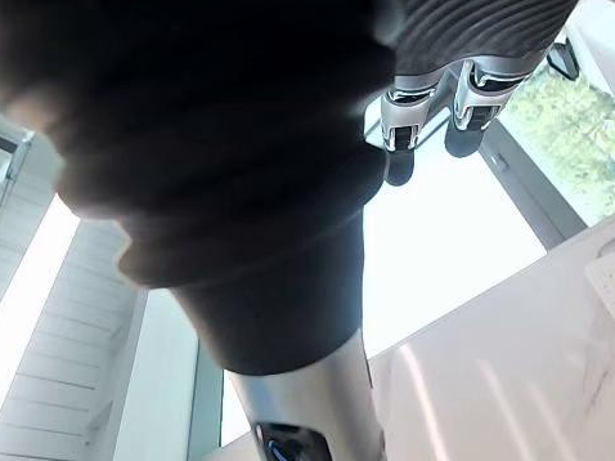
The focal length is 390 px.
From where the picture was taken, pixel (548, 372) is about 72.5 cm away.
From the look of it, pixel (242, 200) is 6.5 cm from the camera.
Between pixel (351, 23) and pixel (452, 447), the lens is nearest to pixel (351, 23).
Measured from the camera, pixel (189, 292) is 6.9 cm away.
Pixel (479, 124) has a depth from the camera of 15.9 cm.
Seen from the camera, pixel (278, 247) lies at a depth of 6.7 cm.
